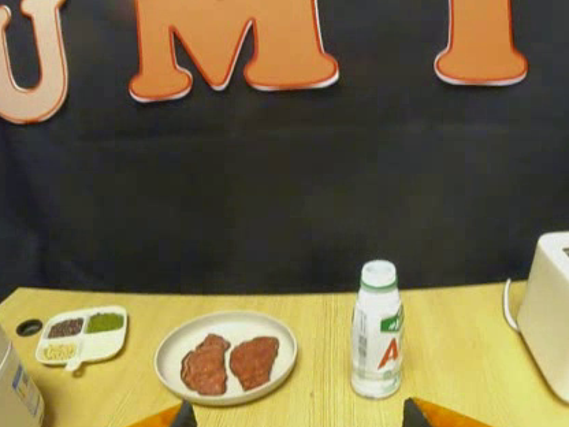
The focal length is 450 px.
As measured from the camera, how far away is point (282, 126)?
712mm

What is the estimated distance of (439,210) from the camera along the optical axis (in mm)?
741

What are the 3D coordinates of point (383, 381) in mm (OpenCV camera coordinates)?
(114, 220, 465)

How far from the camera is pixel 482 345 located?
54.2 centimetres

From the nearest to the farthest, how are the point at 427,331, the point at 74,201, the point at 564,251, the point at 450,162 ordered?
the point at 564,251 → the point at 427,331 → the point at 450,162 → the point at 74,201

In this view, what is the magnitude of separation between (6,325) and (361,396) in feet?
2.198

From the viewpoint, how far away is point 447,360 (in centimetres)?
52.6

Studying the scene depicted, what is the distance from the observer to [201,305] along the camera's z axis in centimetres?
74.4

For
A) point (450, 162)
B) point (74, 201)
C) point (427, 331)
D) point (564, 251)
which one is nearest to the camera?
point (564, 251)

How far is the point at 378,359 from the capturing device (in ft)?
1.490

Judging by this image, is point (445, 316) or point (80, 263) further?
point (80, 263)

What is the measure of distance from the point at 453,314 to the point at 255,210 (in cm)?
39.5

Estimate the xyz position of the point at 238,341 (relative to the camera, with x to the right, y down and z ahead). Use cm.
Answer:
(-6.7, 21.1, 61.3)

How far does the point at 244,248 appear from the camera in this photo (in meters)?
0.822

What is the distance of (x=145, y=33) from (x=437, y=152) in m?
0.546

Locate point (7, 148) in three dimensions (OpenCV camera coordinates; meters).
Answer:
(-0.620, -0.166, 0.833)

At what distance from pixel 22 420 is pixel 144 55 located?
0.649m

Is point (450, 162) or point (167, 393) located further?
point (450, 162)

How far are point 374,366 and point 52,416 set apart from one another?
1.412 feet

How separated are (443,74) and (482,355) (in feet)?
1.607

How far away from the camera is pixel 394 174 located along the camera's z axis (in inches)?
28.55

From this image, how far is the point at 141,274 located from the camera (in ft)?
2.933

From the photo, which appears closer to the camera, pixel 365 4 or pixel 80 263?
pixel 365 4
